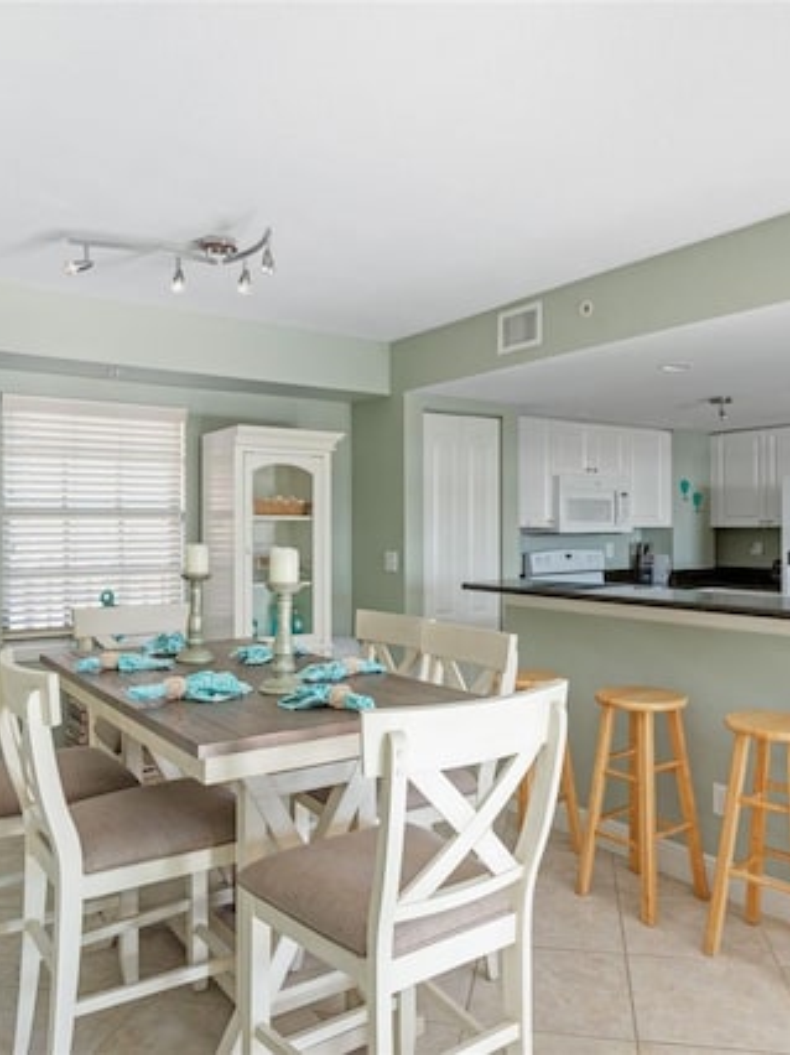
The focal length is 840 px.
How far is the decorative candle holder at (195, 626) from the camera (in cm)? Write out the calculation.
Endpoints: (196, 576), (196, 666)
Actual size: about 29.4 cm
Size in pixels = 666 - 576 = 90 px
Depth = focal length * actual size / size in pixels = 840 * 29.4 / 90 = 274.4 cm
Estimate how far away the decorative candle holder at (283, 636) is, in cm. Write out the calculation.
Endpoints: (288, 582), (278, 697)
Actual size: about 32.7 cm
Size in pixels = sqrt((288 - 278)^2 + (697 - 582)^2) = 115 px
Depth = focal length * actual size / size in pixels = 840 * 32.7 / 115 = 238.9 cm
